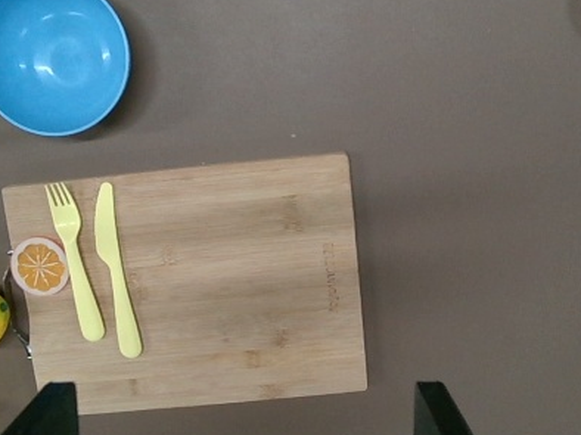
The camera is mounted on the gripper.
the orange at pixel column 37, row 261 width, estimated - 2.2 inches
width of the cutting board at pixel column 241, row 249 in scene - 12.7 inches
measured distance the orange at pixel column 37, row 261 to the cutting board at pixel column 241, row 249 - 7.7 inches
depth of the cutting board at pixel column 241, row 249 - 21.5 inches
